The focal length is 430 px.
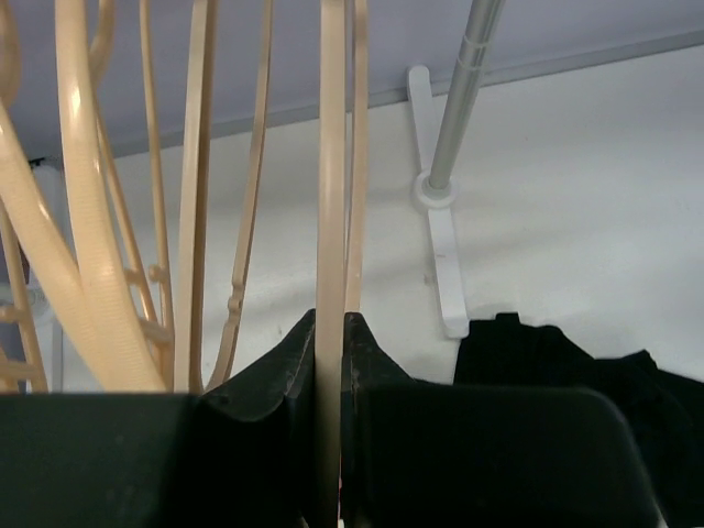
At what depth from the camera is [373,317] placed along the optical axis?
52.5cm

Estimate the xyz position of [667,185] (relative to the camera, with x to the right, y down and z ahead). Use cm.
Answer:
(41.8, -11.1, 55.6)

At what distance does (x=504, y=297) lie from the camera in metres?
0.525

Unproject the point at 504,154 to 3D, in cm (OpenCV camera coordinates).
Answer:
(21.1, -15.6, 57.8)

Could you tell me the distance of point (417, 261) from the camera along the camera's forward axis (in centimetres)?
54.2

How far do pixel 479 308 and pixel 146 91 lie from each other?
483mm

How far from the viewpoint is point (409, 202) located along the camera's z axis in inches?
22.18

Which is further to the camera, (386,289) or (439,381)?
(386,289)

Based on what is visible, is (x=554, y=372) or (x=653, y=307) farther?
(x=653, y=307)

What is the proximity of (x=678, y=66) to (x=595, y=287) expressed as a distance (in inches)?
14.17

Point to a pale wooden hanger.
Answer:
(331, 198)

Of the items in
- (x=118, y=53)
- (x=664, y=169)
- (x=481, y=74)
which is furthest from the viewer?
(x=664, y=169)

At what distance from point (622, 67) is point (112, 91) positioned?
2.266 ft

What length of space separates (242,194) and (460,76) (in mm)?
337

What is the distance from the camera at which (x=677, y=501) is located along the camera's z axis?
0.441m

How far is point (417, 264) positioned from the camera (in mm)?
541

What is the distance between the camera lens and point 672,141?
57.3 cm

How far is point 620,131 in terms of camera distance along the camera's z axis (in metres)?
0.580
